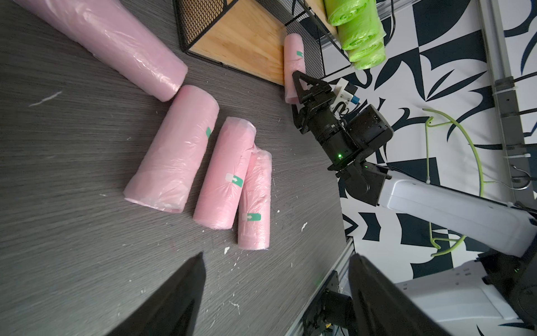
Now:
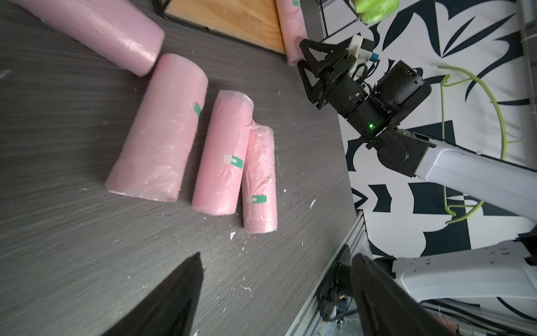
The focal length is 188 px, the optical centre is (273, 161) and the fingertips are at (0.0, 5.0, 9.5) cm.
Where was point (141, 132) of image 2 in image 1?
[160, 150]
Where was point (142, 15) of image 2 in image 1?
[172, 54]
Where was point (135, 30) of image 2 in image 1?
[166, 66]
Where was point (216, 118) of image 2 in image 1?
[222, 141]
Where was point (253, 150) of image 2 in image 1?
[252, 171]
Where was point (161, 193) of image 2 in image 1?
[172, 204]
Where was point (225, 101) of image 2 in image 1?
[231, 126]
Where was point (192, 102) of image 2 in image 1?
[205, 127]
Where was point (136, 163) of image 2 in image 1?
[154, 176]
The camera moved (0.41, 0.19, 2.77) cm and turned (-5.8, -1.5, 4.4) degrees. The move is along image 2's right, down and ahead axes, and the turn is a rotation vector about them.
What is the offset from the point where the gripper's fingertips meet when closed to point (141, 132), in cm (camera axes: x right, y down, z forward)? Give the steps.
Match in image 1: (160, 150)
Lens distortion: small
Without the rotation = (160, 150) rotated by (5.8, 1.5, -4.4) degrees = (164, 140)
Disparity in x = 164 - 141 = 23 px
Pixels from centre = 164 - 273 = -109 px
Depth = (focal length * move right - pixels from centre * move ahead) / disparity = (188 * 0.41 - (-109) * 2.77) / 23 = (77.08 - (-301.93)) / 23 = 379.01 / 23 = 16.5 cm
Right of the camera = (x - centre x) * depth / focal length = (141 - 273) * 16.5 / 188 = -11.6 cm
Down from the camera = (y - centre y) * depth / focal length = (132 - 161) * 16.5 / 188 = -2.5 cm
From the fingertips = (right, down, depth) - fingertips = (-11.6, -2.5, 16.5) - (0.0, 5.0, 9.5) = (-11.6, -7.5, 7.0) cm
Between the fingers? no
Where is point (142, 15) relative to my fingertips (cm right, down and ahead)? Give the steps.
Match in image 1: (172, 54)
Lens distortion: small
Without the rotation = (172, 54) rotated by (5.8, 1.5, -4.4) degrees = (163, 38)
Disparity in y = 38 - 15 = 23 px
Pixels from centre = 38 - 161 = -123 px
Depth = (focal length * move down - pixels from centre * move ahead) / disparity = (188 * 0.19 - (-123) * 2.77) / 23 = (35.72 - (-340.71)) / 23 = 376.43 / 23 = 16.4 cm
Right of the camera ~ -11.5 cm
Down from the camera ~ -12.0 cm
From the fingertips = (right, down, depth) - fingertips = (-11.5, -12.0, 16.4) - (0.0, 5.0, 9.5) = (-11.5, -17.0, 6.9) cm
Between the fingers? no
